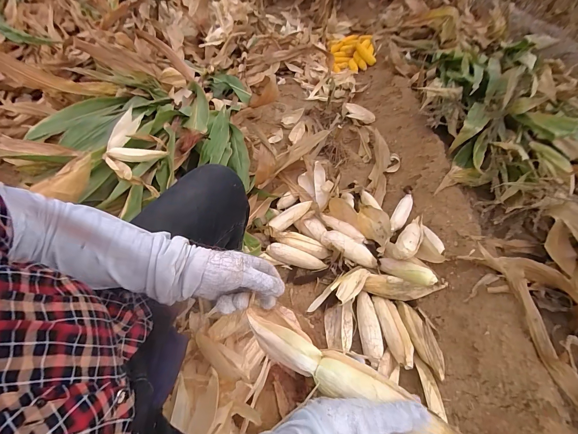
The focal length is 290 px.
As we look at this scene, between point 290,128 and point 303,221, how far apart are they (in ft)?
2.16

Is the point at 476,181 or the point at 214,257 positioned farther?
the point at 476,181

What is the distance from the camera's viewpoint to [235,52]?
172.1cm

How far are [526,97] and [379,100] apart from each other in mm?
653

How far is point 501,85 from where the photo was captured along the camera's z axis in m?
1.29

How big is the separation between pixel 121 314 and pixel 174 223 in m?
0.17

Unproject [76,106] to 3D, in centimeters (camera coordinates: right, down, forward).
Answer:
(-86.8, -45.4, 117.5)

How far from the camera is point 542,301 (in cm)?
86.6

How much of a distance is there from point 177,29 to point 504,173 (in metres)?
1.79

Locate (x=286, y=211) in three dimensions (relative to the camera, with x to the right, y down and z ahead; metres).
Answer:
(-0.010, -0.019, 1.044)

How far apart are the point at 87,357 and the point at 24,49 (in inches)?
75.66

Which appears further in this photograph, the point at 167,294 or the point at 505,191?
the point at 505,191

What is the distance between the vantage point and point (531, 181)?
1.04m

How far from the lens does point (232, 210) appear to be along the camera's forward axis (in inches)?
20.76

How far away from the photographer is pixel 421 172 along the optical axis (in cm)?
118.8

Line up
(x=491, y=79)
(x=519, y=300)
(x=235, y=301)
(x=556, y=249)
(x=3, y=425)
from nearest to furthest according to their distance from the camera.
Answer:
1. (x=3, y=425)
2. (x=235, y=301)
3. (x=519, y=300)
4. (x=556, y=249)
5. (x=491, y=79)

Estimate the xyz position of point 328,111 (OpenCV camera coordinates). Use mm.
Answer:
(212, -563, 1541)

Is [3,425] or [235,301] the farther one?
[235,301]

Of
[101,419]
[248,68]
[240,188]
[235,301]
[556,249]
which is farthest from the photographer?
[248,68]

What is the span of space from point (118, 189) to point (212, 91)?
2.616ft

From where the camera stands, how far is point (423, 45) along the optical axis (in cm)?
205.5

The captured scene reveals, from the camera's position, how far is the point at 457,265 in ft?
2.93

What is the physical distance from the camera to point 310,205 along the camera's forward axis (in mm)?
1074
